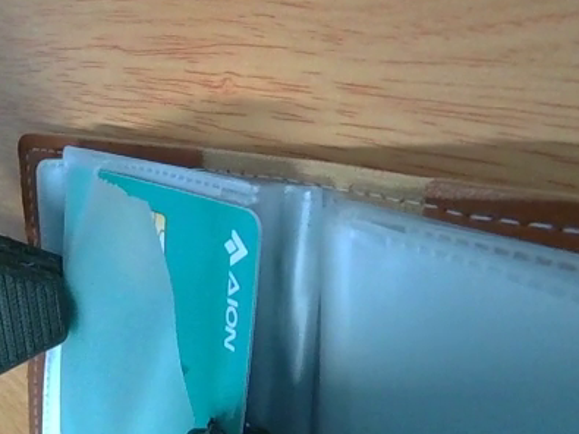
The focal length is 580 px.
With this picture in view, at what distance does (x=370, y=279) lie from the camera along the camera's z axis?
7.5 centimetres

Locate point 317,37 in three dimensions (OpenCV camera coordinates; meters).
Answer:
(0.004, -0.025, 0.085)

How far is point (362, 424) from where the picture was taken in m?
0.078

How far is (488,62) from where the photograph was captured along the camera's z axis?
0.072m

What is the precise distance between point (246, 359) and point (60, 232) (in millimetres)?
57

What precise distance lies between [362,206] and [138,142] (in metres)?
0.053

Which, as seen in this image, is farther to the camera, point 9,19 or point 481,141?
point 9,19

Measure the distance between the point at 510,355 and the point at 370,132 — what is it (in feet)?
0.111

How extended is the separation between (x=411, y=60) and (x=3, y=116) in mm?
108

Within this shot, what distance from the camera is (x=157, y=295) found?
0.311 feet

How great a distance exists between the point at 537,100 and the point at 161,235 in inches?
2.22

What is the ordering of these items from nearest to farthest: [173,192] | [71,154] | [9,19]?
[173,192], [71,154], [9,19]

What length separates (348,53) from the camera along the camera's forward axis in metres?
0.082

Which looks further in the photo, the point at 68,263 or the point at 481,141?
the point at 68,263

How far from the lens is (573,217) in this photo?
63mm

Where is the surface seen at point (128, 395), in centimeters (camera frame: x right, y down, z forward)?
(-3.0, 3.3, 10.3)

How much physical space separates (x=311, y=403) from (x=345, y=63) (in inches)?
1.91

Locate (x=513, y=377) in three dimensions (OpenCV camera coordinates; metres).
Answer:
(0.025, 0.018, 0.066)

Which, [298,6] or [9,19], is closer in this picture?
[298,6]

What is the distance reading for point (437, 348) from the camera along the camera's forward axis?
0.071 metres

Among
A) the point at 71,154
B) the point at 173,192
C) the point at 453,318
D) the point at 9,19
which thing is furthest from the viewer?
the point at 9,19

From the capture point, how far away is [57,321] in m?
0.113

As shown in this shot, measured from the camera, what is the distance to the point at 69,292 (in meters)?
0.114
